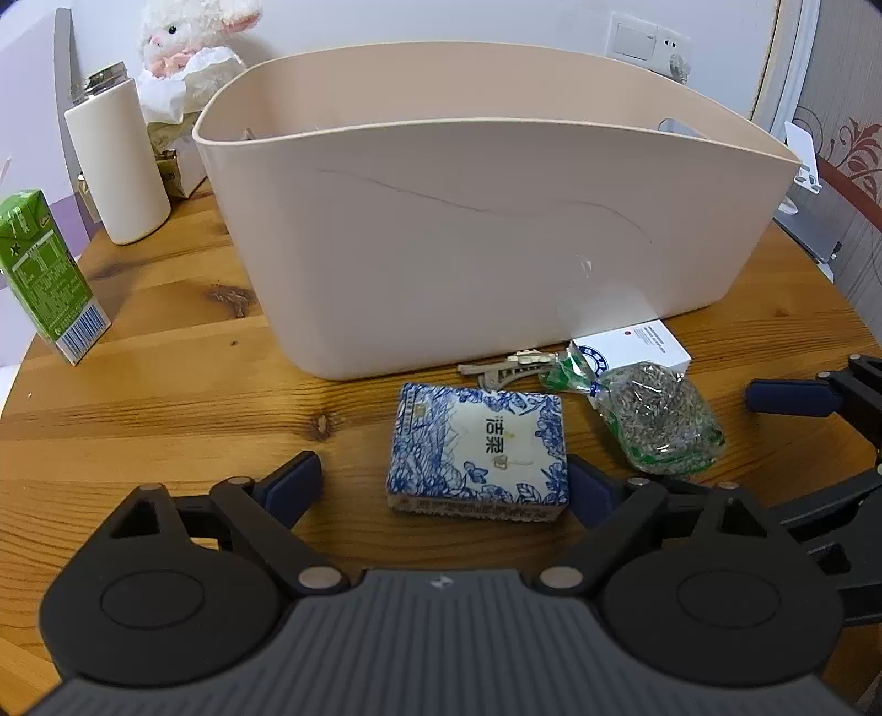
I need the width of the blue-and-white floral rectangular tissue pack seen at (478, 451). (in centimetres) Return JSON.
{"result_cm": 6.1}

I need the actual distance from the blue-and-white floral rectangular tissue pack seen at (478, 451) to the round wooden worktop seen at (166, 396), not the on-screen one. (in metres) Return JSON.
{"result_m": 0.157}

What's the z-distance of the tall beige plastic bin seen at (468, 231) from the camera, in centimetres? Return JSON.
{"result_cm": 12.2}

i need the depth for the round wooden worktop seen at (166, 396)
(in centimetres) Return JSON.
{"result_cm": 17.4}

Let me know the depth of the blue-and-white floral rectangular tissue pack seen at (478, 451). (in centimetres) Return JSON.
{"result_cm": 13.8}

